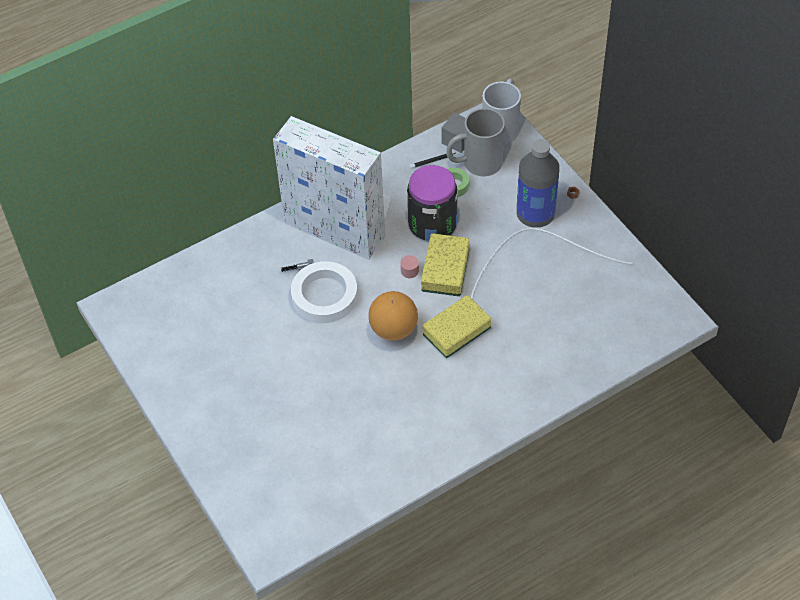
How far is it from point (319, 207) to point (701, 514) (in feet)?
3.37

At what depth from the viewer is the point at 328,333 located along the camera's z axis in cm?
249.1

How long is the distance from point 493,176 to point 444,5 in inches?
48.85

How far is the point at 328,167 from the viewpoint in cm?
242.5

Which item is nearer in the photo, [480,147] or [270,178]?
[480,147]

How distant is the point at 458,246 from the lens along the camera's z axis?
254.9cm

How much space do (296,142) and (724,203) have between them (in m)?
0.85

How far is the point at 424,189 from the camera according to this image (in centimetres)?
251.6

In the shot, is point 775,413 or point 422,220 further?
point 775,413

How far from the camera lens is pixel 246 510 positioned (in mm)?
2304

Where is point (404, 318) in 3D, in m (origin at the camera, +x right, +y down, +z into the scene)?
(0.007, 0.030, 2.427)

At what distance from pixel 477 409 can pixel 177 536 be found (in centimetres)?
84.5

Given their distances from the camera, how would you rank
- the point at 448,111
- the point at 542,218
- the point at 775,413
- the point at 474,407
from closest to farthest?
the point at 474,407
the point at 542,218
the point at 775,413
the point at 448,111

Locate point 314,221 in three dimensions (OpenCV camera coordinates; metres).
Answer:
(-0.147, -0.135, 2.572)

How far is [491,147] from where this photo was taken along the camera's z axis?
2.62m

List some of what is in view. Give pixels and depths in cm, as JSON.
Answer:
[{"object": "cylinder", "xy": [409, 266], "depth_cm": 253.6}]

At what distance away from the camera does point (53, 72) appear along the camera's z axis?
2.62 metres

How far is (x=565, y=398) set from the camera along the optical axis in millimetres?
2406
